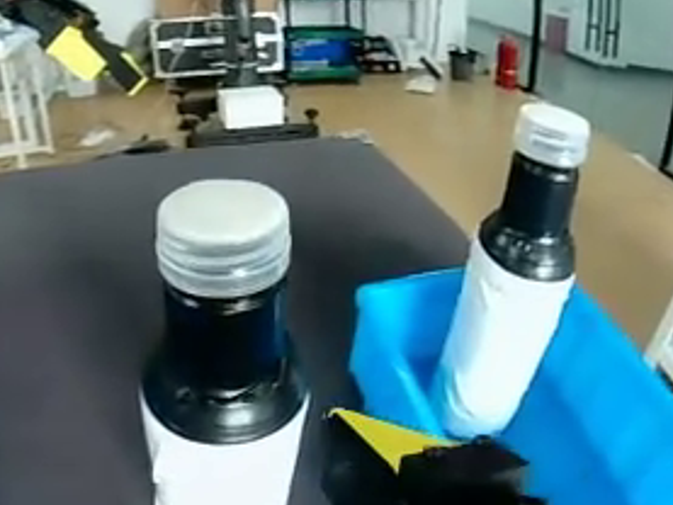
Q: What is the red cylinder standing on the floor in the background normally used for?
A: It looks like a fire extinguisher, which is used to put out small fires.
Q: What's the distance from my viewpoint to the spot at (382, 98)? [meters]
A: 3.63 metres.
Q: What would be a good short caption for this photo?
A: Workshop table viewed from a robot gripper
Q: quick check: the spot at (455, 154) or the spot at (411, 83) closer to cam?
A: The spot at (455, 154).
Q: the depth at the spot at (132, 413)? [meters]
A: 0.31 metres.
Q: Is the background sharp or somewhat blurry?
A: Somewhat blurry
Q: Which is closer to the camera if you compare the bottle at (222, 404) and the spot at (557, 176)?
A: The bottle at (222, 404).
